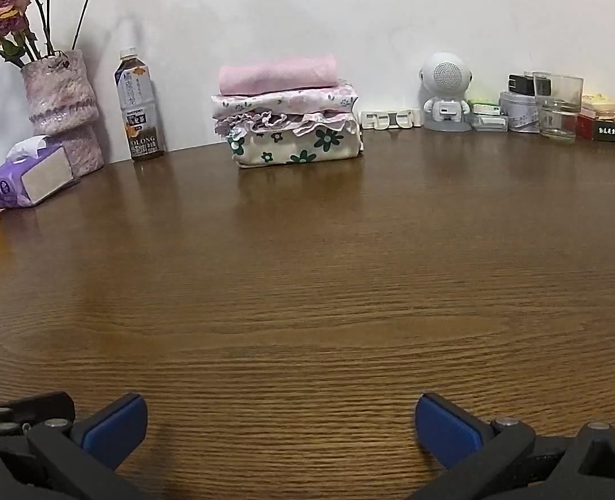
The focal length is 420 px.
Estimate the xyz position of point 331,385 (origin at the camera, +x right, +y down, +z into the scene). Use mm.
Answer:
(11, 60, 180)

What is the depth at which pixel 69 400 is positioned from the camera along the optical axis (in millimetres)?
155

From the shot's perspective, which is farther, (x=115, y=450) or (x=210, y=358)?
(x=210, y=358)

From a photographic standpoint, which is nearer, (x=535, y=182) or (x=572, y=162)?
(x=535, y=182)

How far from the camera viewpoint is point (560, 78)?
532mm

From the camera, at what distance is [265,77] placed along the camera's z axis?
484 mm

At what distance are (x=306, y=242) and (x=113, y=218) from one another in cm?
24.5

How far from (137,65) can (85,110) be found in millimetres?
128

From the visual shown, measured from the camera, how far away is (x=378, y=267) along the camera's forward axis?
0.887ft

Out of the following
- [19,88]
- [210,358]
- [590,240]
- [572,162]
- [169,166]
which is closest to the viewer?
[210,358]

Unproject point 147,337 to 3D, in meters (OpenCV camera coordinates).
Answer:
(-0.093, 0.049, 0.228)

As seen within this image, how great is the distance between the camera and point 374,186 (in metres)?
0.422

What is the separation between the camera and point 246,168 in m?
0.535

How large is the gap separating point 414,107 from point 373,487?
691 millimetres

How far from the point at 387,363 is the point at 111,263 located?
249mm

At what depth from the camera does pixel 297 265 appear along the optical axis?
0.934ft

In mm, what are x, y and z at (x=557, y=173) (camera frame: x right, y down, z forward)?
(291, -95, 426)

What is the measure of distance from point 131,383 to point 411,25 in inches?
27.68

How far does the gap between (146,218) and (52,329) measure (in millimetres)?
189

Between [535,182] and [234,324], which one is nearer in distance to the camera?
[234,324]

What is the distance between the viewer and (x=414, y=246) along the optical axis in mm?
293

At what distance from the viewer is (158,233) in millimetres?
375

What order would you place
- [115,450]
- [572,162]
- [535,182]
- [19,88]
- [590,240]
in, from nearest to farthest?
1. [115,450]
2. [590,240]
3. [535,182]
4. [572,162]
5. [19,88]
